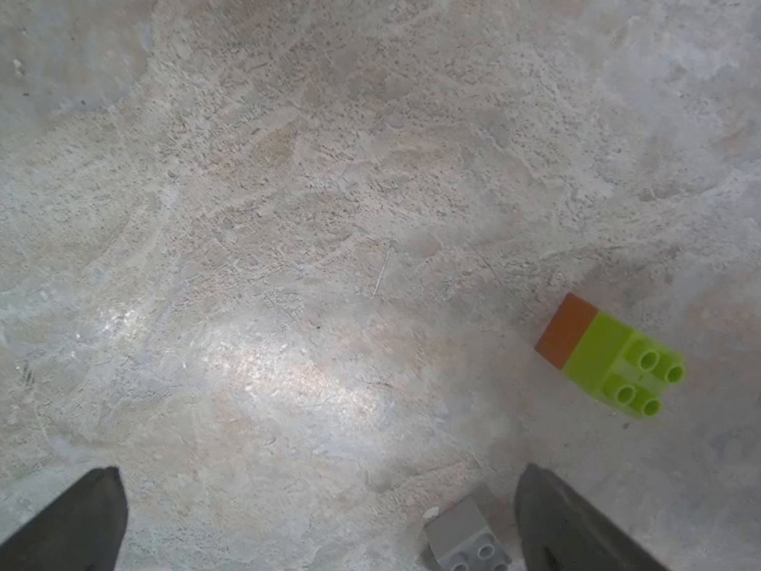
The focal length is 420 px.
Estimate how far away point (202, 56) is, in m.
0.15
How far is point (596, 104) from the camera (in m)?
0.18
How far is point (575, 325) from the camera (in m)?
0.20
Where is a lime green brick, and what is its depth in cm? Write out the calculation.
Pixel: (619, 365)
Edge pixels: (604, 402), (645, 334)
Span in pixels = √((645 − 604)² + (402 − 334)²) = 79 px
Actual span ≈ 3.1 cm
Depth = focal length × actual span ÷ span in pixels = 420 × 3.1 ÷ 79 = 16.5 cm
